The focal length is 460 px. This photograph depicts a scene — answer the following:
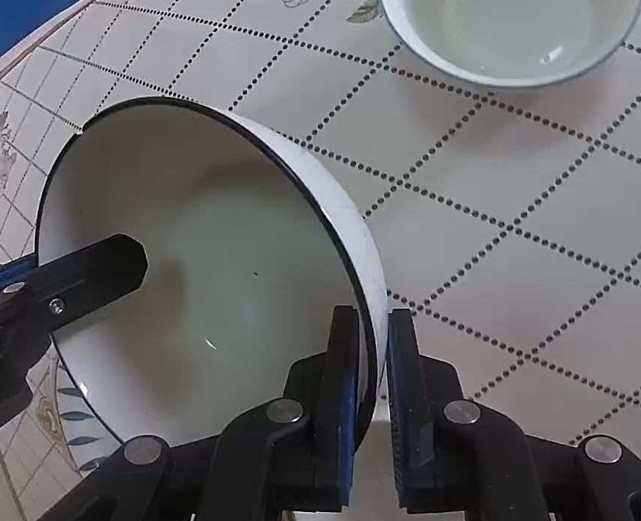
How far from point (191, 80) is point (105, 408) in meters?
0.231

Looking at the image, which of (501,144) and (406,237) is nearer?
(501,144)

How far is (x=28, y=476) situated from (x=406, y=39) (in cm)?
64.3

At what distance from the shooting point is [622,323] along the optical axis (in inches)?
7.40

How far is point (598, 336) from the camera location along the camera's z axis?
19.4cm

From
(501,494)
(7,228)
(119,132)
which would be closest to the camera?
(501,494)

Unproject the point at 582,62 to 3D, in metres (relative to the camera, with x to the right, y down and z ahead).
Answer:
(0.096, -0.071, 0.137)

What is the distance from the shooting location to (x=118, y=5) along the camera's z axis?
1.065 ft

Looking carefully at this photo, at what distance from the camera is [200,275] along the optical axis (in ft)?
0.497

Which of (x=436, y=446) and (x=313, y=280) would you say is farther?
(x=313, y=280)

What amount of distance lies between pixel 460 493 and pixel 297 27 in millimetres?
260

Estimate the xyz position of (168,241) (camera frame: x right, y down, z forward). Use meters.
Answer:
(-0.050, -0.005, 0.145)

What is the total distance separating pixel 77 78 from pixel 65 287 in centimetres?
31.6

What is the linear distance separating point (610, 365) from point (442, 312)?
92mm

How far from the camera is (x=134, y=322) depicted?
148mm

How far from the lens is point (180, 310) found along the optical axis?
0.155 meters

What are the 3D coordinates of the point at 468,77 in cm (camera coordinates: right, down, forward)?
(5.4, -6.7, 15.4)

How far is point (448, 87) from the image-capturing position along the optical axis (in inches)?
8.51

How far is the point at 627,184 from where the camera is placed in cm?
18.2

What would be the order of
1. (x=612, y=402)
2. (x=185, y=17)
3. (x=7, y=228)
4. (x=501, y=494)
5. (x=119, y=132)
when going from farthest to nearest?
(x=7, y=228) → (x=185, y=17) → (x=612, y=402) → (x=119, y=132) → (x=501, y=494)

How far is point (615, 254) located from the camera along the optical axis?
18.7 centimetres

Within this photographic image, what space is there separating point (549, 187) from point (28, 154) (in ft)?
1.503

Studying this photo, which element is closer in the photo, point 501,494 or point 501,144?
point 501,494
